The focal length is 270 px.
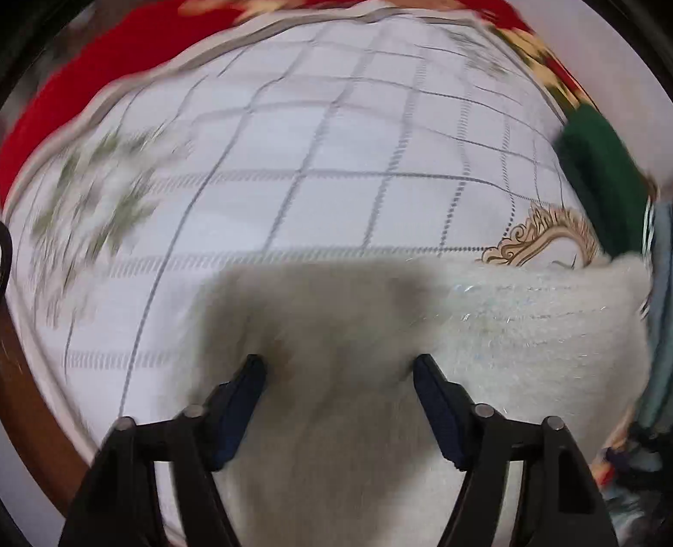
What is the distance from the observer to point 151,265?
0.131m

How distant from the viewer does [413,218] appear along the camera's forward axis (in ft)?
0.560

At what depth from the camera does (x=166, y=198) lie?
141mm

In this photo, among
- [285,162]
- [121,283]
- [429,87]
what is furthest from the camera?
[429,87]

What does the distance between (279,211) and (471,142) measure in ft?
0.652

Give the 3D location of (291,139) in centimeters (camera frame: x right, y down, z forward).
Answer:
(-3.2, -9.5, 16.9)

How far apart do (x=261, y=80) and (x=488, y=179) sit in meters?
0.212

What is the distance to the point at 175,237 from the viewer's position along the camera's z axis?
139 millimetres

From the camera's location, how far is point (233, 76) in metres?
0.164

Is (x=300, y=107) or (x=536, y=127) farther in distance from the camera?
(x=536, y=127)

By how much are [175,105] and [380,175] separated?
17.1 centimetres

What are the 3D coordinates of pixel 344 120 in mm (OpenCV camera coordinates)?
(6, -120, 182)

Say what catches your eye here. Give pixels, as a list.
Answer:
- fuzzy grey garment (509, 322)

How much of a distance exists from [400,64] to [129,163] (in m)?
0.271

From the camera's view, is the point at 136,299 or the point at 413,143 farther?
the point at 413,143

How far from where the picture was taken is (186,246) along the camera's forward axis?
139mm

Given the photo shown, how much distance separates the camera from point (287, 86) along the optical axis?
0.175 meters

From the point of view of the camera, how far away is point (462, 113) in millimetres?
221
